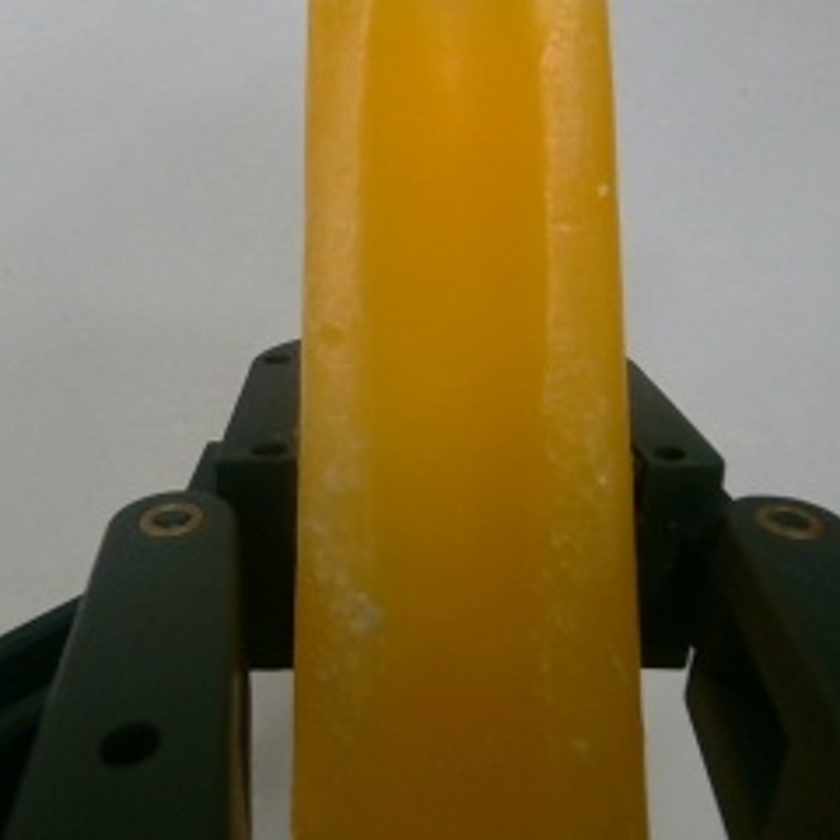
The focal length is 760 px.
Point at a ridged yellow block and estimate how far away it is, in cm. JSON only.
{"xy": [467, 659], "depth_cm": 6.9}
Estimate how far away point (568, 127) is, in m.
0.08
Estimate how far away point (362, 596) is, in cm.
7.1
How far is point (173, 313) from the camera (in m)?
0.18
